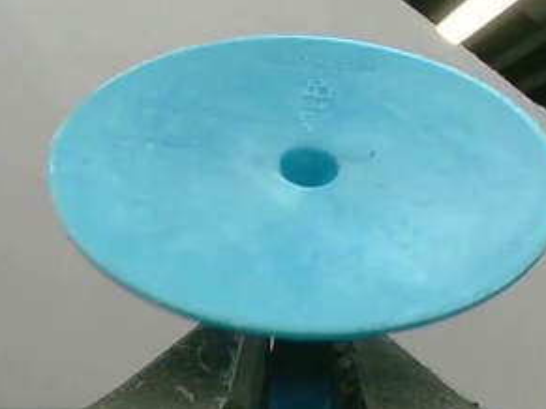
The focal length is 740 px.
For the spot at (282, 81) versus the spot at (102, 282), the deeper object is the spot at (102, 282).
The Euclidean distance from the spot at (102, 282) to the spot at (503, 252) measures 49 cm.
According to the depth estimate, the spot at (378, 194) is 11 cm from the camera.
